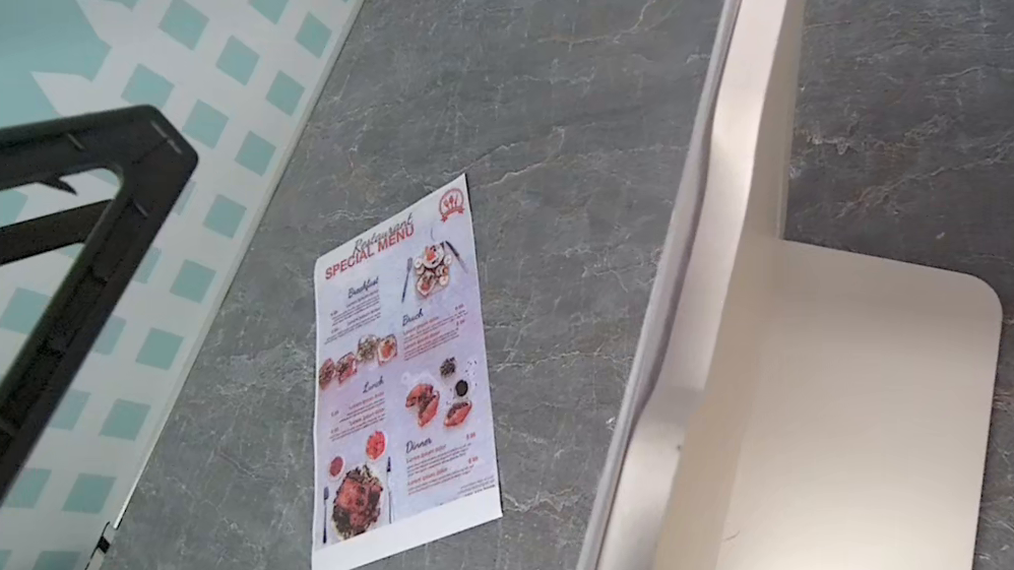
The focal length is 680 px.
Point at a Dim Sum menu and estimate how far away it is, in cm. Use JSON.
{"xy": [407, 455], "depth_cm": 40.6}
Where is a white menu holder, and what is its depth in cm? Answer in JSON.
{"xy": [786, 498], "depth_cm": 29.7}
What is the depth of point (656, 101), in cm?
41.0
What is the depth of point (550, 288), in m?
0.400
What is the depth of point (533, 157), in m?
0.441
